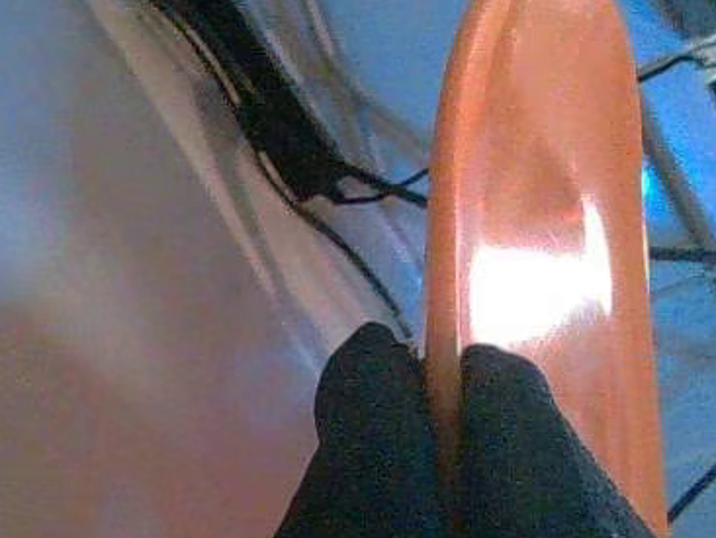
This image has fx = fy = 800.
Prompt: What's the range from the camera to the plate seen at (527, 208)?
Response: around 0.173 m

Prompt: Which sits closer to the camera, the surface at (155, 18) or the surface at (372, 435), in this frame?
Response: the surface at (372, 435)

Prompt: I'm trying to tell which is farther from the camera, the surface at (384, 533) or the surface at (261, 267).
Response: the surface at (261, 267)

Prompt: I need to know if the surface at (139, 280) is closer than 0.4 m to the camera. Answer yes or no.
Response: yes

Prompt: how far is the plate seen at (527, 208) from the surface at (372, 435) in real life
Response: around 0.109 m

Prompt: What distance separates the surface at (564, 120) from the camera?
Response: around 0.183 m

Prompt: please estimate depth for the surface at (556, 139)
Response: around 0.183 m

